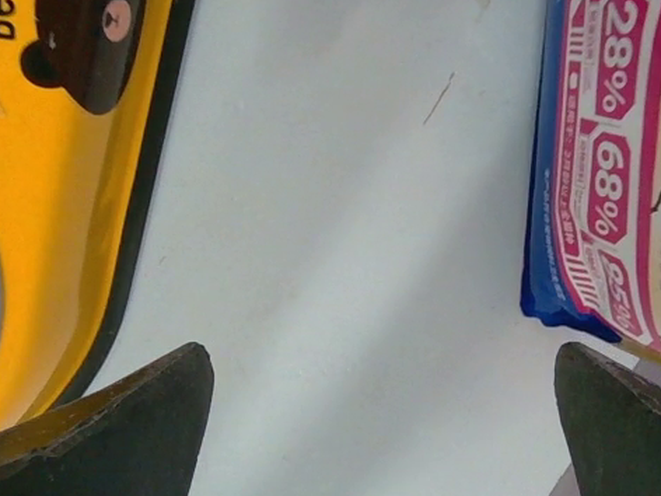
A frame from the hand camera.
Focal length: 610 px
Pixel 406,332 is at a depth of 297 millimetres.
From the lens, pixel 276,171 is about 243 millimetres away.
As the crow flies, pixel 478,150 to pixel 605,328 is 101 millimetres.
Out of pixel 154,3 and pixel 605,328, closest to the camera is pixel 154,3.
